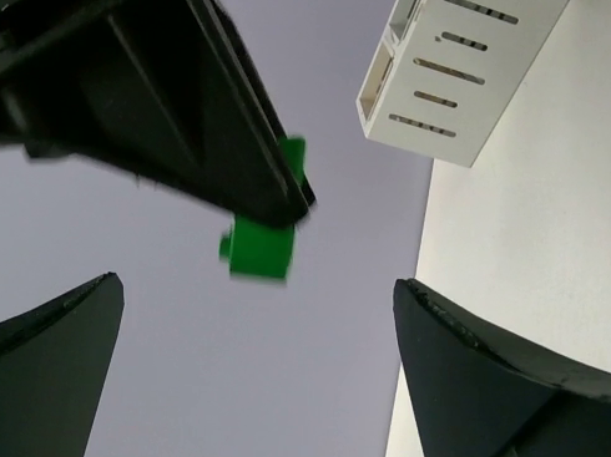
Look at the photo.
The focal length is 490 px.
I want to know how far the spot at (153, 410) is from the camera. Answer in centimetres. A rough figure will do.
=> About 54 cm
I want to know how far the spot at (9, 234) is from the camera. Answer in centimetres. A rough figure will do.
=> About 54 cm
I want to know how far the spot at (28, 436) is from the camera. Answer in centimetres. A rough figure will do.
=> About 9 cm
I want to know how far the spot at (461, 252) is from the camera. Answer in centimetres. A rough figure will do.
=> About 54 cm
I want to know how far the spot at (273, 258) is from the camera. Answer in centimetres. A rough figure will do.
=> About 15 cm
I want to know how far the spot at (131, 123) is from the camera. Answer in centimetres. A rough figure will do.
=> About 14 cm
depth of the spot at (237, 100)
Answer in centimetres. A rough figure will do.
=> About 13 cm
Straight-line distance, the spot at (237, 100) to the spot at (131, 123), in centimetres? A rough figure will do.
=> About 3 cm
